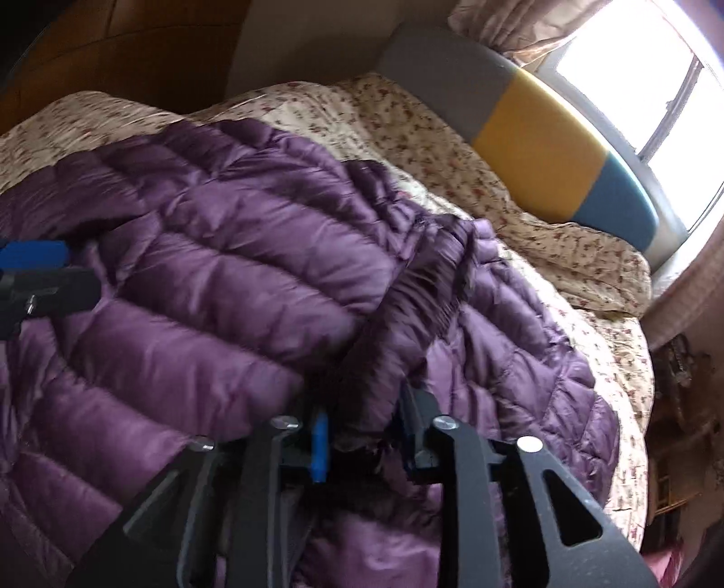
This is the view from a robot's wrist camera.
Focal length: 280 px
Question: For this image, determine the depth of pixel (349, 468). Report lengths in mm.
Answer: 106 mm.

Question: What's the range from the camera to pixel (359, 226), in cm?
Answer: 20.0 cm.

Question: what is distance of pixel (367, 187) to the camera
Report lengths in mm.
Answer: 225 mm.

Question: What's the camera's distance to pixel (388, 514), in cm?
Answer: 10.0 cm.

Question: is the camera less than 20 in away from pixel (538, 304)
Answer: Yes.

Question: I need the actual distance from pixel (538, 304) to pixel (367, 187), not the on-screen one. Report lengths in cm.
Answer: 19.5 cm.

